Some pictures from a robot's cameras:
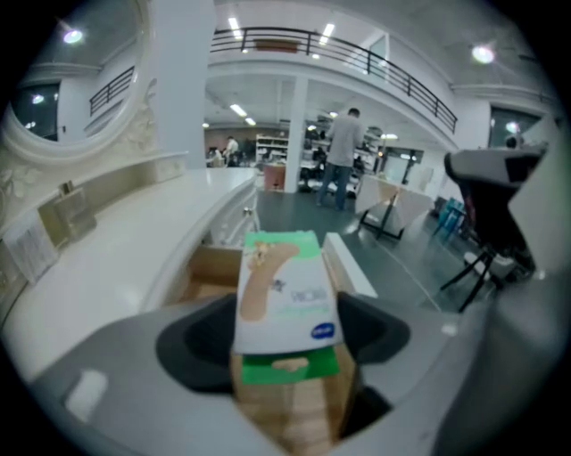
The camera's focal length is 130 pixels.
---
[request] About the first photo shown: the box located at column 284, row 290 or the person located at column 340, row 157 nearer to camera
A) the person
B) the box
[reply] B) the box
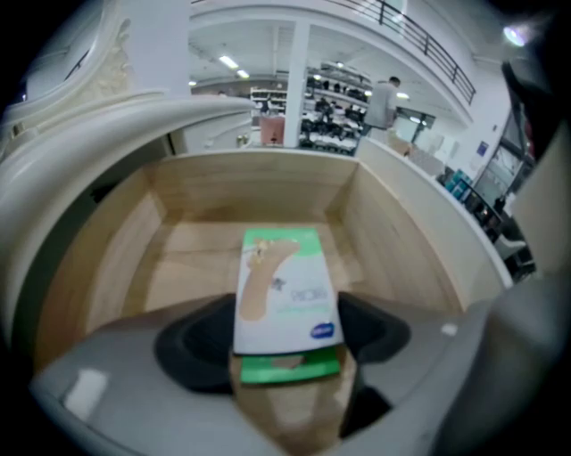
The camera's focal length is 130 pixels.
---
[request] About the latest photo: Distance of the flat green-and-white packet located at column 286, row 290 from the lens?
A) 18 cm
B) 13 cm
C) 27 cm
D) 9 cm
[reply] D) 9 cm
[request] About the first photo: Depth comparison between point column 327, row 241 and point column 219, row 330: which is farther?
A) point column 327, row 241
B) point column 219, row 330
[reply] A) point column 327, row 241
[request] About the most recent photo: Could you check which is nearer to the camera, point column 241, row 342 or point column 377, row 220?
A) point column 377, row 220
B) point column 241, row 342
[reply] B) point column 241, row 342
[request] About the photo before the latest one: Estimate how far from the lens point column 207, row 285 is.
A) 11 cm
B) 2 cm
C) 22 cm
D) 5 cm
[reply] C) 22 cm
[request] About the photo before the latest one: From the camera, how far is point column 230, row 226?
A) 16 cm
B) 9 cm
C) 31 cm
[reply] C) 31 cm
